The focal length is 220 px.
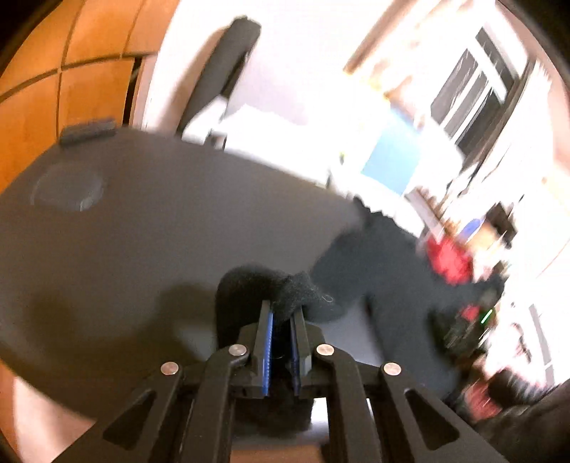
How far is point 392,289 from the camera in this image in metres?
0.345

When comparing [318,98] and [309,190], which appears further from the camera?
[318,98]

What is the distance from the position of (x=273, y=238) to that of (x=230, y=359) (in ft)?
0.776

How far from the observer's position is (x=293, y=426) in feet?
0.493

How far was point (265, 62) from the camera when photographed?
2.238 feet

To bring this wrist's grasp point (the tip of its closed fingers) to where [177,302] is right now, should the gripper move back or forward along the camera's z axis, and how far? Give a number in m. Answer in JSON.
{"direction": "forward", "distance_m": 0.056}

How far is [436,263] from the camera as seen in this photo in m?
0.545

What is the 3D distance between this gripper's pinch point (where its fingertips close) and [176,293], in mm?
117

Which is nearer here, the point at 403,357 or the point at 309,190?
the point at 403,357

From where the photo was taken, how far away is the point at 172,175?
300mm

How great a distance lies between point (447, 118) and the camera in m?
1.108

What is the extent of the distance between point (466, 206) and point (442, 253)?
1.288 meters

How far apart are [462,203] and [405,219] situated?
3.380ft

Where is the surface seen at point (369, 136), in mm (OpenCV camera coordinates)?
(440, -546, 920)

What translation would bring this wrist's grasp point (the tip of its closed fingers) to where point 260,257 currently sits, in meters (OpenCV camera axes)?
(-0.024, -0.022, 0.137)

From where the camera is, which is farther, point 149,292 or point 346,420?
point 149,292

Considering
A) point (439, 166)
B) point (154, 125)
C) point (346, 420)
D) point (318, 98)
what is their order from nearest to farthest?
point (346, 420)
point (318, 98)
point (154, 125)
point (439, 166)

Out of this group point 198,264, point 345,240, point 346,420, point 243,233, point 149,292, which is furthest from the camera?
point 345,240

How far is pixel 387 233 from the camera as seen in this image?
0.485m

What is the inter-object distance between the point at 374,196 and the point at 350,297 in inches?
31.06

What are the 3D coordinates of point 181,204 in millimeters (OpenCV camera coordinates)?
(-132, -58, 270)

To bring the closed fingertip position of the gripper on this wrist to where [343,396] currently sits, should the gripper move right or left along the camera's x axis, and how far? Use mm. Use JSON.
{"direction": "right", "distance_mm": 19}

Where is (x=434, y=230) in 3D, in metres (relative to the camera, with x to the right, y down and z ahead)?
(0.833, -0.088, 0.975)

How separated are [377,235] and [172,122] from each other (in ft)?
3.838

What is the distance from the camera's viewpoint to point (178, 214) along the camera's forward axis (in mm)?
257

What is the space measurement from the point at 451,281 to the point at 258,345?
2.295 ft

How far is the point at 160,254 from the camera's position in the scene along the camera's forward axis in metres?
0.210
